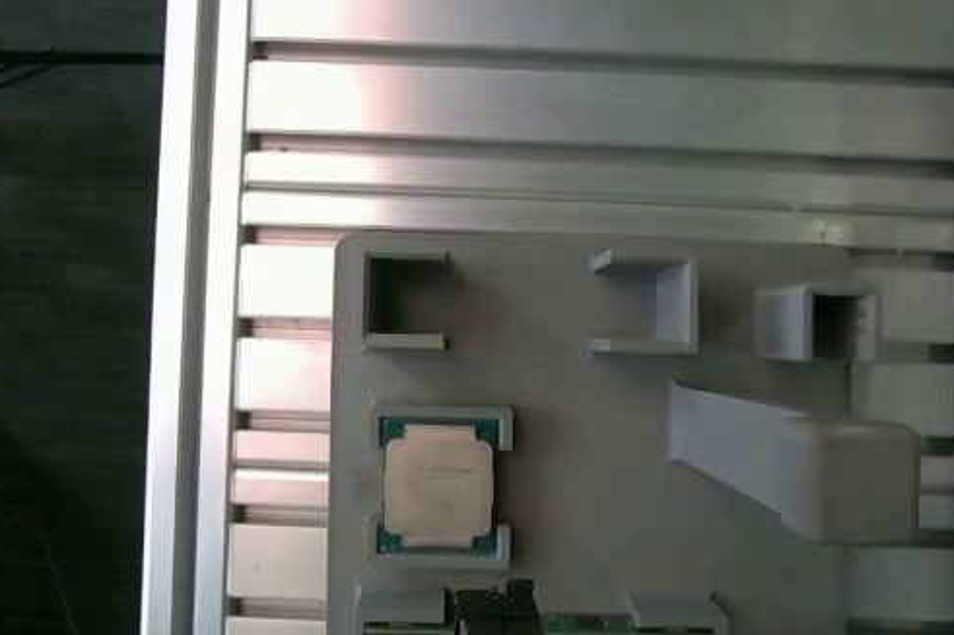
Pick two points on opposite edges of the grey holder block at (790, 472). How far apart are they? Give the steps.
Actual size ≈ 2.8 cm
Endpoints: (782, 521), (802, 412)
Size in the image = √((802 − 782)² + (521 − 412)²) = 111 px
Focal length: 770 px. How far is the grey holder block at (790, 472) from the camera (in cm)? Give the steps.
Distance from the camera = focal length × actual size ÷ size in the image = 770 × 2.8 ÷ 111 = 19.4 cm
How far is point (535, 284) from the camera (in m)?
0.324
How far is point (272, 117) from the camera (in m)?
0.332
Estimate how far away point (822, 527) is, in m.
0.182
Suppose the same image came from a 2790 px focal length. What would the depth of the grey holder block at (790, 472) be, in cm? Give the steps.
Distance from the camera = focal length × actual size ÷ size in the image = 2790 × 2.8 ÷ 111 = 70.4 cm
